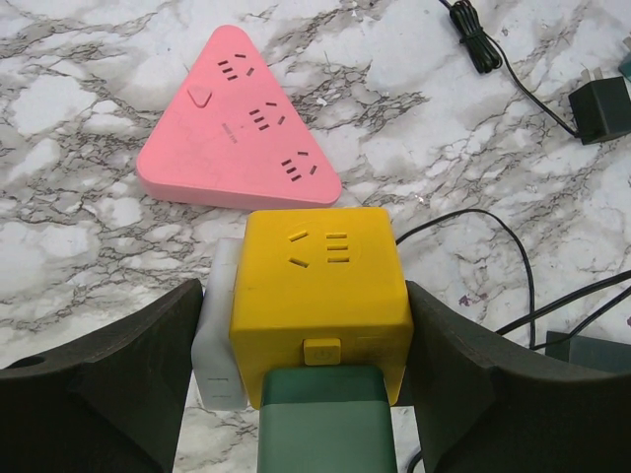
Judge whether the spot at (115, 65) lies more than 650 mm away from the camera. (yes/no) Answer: No
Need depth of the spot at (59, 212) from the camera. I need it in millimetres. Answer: ~272 mm
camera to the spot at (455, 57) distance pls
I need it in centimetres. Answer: ~33.4 cm
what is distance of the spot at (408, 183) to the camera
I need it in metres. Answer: ~0.313 m
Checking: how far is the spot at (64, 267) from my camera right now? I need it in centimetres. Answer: ~26.8 cm
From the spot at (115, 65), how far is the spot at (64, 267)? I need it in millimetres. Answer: ~156 mm
